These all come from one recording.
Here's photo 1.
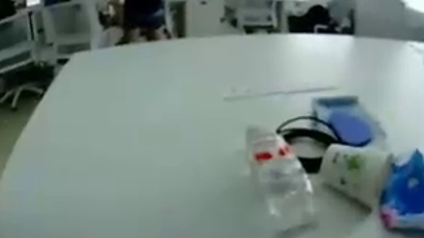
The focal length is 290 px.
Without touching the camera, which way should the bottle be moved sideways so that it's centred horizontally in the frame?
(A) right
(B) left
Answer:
B
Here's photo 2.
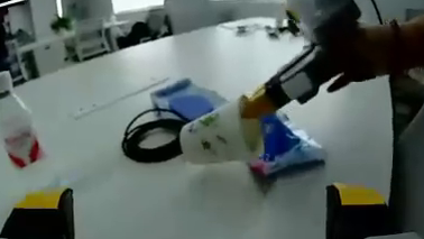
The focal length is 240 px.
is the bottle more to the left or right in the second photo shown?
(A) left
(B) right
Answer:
A
